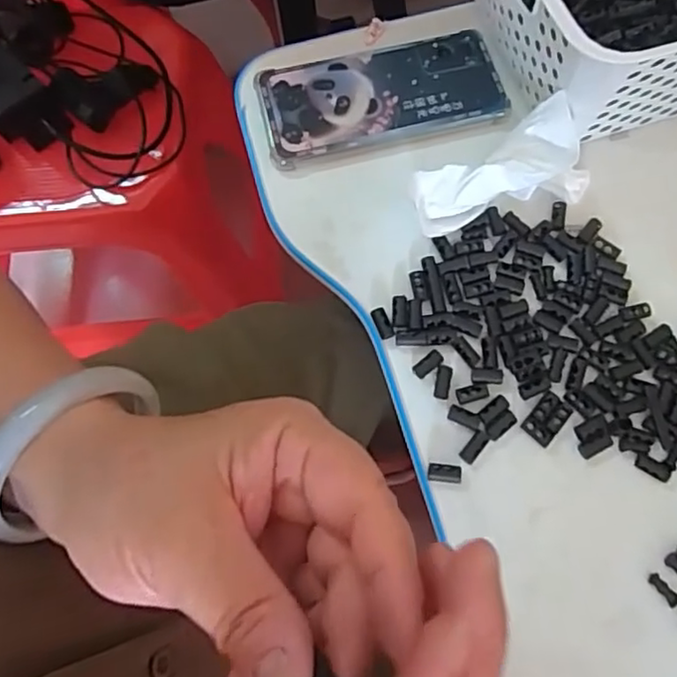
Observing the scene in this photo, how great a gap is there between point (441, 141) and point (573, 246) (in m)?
0.11

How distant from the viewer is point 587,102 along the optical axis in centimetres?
35.6

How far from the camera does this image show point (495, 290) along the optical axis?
0.38m

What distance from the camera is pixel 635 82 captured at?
1.090 ft

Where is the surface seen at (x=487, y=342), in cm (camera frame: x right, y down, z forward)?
(9.0, -0.1, 37.3)

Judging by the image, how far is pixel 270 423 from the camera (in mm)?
210

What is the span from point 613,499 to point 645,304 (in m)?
0.12

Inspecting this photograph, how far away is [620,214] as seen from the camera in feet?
1.28

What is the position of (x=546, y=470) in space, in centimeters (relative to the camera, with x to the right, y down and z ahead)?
(11.7, 6.9, 35.8)

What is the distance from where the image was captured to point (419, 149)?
0.42m

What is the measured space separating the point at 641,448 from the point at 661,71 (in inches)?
8.45

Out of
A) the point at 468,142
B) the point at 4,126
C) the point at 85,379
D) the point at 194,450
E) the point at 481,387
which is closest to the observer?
the point at 194,450

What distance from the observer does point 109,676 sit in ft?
0.91

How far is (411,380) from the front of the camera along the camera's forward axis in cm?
37.5

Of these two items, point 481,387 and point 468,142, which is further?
point 468,142

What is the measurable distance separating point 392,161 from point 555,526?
24.1cm

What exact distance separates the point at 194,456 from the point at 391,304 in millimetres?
202

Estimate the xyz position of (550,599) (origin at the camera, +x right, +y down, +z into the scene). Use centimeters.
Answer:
(11.1, 13.0, 34.4)

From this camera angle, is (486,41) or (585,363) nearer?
(585,363)

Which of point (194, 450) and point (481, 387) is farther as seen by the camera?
point (481, 387)

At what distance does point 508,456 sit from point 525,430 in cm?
1.7

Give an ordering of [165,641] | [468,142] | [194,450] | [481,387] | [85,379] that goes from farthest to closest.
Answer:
[468,142]
[481,387]
[165,641]
[85,379]
[194,450]

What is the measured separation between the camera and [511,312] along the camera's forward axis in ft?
1.23
